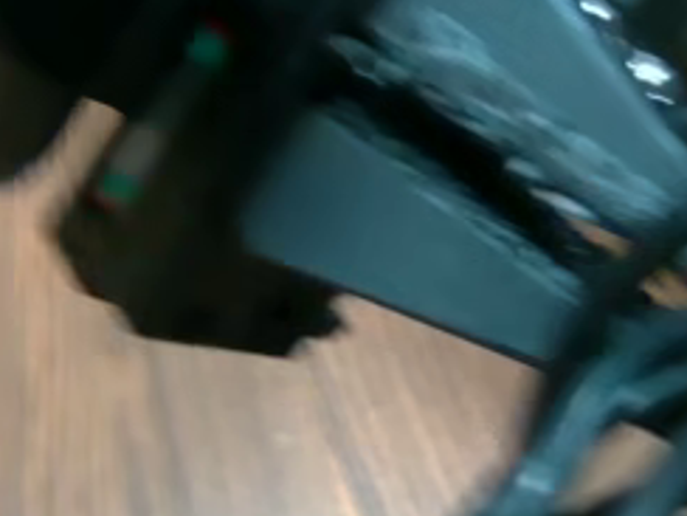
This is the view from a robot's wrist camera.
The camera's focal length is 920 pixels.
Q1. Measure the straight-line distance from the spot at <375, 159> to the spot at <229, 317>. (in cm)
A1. 3.9

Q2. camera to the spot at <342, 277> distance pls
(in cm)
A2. 10.9

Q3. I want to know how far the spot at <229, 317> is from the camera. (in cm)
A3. 13.3

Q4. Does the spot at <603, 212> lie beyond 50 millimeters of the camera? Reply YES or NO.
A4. YES

